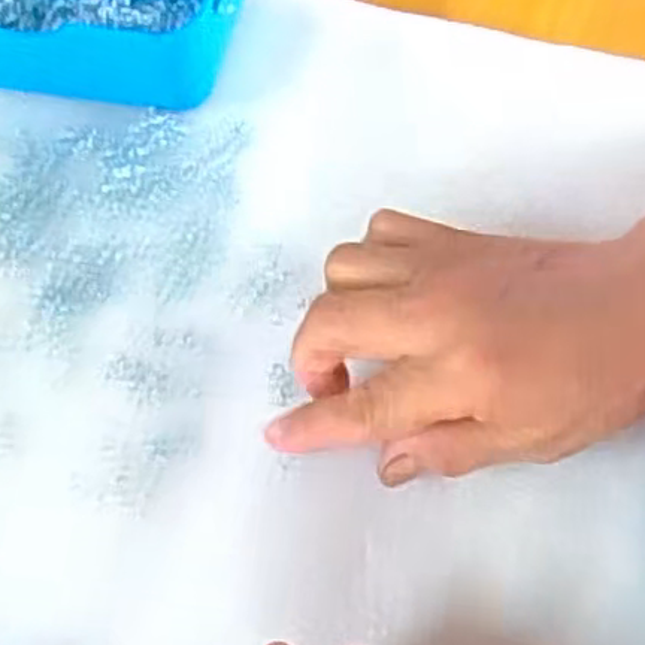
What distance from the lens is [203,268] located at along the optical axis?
0.39 m

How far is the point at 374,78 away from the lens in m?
0.41

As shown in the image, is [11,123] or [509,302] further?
[11,123]

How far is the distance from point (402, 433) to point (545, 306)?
0.06 meters

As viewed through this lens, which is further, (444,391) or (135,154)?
(135,154)

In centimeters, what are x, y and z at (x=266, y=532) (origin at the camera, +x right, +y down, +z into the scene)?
(-1.9, 7.4, 34.5)

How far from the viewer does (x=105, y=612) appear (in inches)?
13.49

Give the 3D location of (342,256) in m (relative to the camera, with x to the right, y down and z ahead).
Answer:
(0.007, -0.023, 0.325)

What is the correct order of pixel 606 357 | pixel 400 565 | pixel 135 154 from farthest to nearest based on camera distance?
1. pixel 135 154
2. pixel 400 565
3. pixel 606 357

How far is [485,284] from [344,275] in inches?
1.89

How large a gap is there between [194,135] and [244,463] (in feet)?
0.48

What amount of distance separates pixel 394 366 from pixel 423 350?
0.041ft

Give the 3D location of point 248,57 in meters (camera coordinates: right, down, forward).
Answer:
(-0.033, -0.120, 0.427)

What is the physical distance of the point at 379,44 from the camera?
1.384 feet

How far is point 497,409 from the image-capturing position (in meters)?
0.30

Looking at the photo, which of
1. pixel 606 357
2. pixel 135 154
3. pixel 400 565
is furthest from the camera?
pixel 135 154

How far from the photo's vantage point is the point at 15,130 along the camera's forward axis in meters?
0.43

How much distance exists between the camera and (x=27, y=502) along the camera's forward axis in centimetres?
36.0

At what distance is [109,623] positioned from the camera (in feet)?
1.12

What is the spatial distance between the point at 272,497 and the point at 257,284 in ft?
0.28

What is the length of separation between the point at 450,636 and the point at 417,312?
0.11 metres

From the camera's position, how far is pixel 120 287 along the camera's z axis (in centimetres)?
39.1
